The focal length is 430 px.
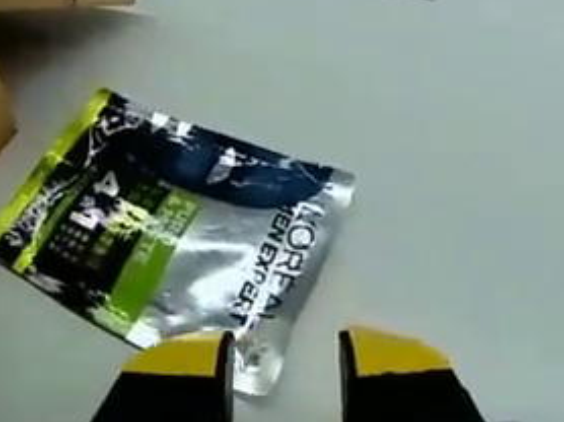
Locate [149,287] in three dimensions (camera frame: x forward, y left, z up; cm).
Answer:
(17.9, 5.8, -3.4)

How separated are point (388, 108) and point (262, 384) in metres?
0.18

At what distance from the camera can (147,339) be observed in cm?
16.7

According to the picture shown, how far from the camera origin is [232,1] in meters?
0.32

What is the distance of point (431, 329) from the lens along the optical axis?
17.3cm

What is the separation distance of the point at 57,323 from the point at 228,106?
0.511 feet

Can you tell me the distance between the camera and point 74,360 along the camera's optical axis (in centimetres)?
16.0

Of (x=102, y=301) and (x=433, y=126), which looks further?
(x=433, y=126)

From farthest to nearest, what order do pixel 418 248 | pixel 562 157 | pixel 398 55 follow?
pixel 398 55
pixel 562 157
pixel 418 248

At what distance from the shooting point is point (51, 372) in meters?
0.15

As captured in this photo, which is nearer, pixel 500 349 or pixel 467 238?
pixel 500 349

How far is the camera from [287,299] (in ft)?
0.59

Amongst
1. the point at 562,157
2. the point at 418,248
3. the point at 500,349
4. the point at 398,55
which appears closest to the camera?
the point at 500,349

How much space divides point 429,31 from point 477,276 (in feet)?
0.70

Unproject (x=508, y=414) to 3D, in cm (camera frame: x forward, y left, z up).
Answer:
(14.9, -9.4, -9.1)

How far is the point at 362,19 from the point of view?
0.31 metres

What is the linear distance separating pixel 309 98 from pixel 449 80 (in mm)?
103

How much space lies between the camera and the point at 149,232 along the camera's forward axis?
0.19 meters

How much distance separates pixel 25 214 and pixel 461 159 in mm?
240

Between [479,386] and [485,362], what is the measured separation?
12 millimetres

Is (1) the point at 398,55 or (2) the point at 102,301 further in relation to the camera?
(1) the point at 398,55

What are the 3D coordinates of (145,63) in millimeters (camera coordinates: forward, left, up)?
(272, 95, 99)

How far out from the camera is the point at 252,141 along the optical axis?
233 millimetres
